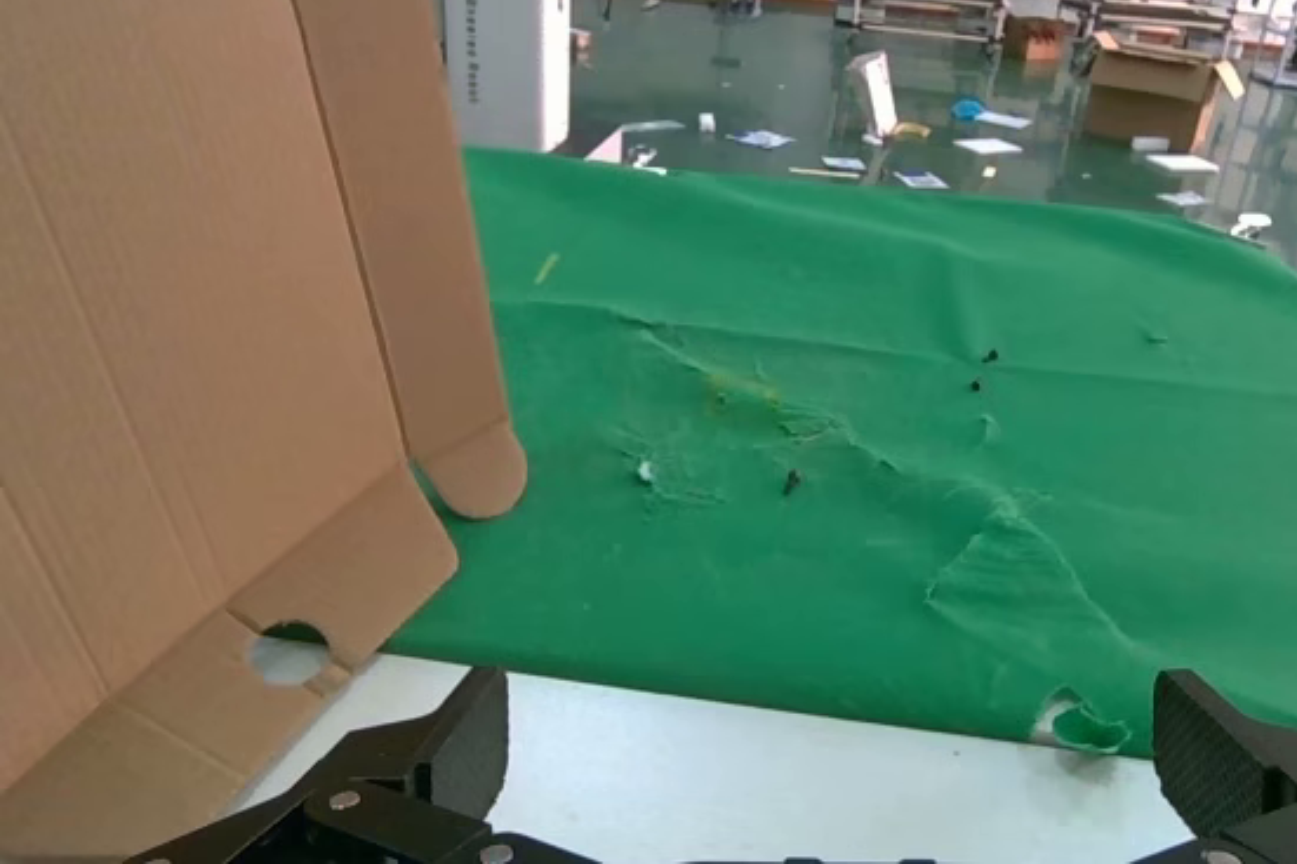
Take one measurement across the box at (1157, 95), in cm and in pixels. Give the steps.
Real span ≈ 55.0 cm
Edges: (1091, 83), (1212, 105)
Span in the image = √((1212 − 1091)² + (105 − 83)²) = 123 px
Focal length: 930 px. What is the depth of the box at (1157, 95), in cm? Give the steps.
Depth = focal length × real span / span in the image = 930 × 55.0 / 123 = 415.9 cm
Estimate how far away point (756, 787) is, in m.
0.271
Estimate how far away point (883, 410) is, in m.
0.482
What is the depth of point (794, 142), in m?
3.953
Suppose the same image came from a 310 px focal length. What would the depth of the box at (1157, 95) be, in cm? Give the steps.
Depth = focal length × real span / span in the image = 310 × 55.0 / 123 = 138.6 cm
